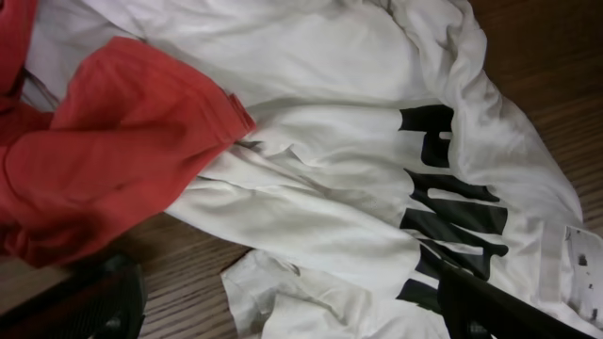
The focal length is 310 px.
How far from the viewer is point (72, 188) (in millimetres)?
179

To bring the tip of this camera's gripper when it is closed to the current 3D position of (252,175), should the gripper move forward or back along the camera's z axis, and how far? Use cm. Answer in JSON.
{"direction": "forward", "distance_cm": 10.5}

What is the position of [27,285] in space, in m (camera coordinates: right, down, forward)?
(-0.201, 0.087, 0.225)

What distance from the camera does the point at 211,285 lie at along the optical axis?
23.5 cm

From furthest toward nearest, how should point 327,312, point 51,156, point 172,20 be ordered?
point 327,312 > point 172,20 > point 51,156

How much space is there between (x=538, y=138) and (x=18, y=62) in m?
0.335

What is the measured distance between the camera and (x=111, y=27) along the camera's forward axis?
0.643 feet

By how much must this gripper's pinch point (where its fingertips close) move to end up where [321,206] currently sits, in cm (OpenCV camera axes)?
(1.6, -0.9, 11.3)

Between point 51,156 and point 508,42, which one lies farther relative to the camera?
point 508,42

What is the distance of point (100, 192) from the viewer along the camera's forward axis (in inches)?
7.27

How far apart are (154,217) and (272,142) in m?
0.105

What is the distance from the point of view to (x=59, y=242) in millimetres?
199

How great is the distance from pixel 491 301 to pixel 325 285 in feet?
0.577

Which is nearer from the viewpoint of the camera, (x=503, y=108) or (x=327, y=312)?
(x=503, y=108)

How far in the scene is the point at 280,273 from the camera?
0.231 metres

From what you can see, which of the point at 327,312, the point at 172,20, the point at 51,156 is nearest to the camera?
the point at 51,156

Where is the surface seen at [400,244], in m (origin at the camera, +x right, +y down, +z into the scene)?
(0.072, 0.054, 0.216)

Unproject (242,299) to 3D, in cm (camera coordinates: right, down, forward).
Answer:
(-4.4, 10.2, 23.7)

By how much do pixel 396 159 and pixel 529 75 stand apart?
115 mm

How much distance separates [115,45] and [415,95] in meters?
0.186

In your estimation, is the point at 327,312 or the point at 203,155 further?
the point at 327,312

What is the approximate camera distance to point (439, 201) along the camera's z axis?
0.216m

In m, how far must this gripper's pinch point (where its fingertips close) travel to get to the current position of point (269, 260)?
0.138

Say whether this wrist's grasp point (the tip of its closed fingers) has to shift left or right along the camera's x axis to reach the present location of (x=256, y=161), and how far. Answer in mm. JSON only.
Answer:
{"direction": "left", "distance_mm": 27}

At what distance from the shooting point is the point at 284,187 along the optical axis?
0.204 meters

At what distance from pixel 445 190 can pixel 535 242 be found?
0.313ft

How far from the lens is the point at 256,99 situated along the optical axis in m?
0.202
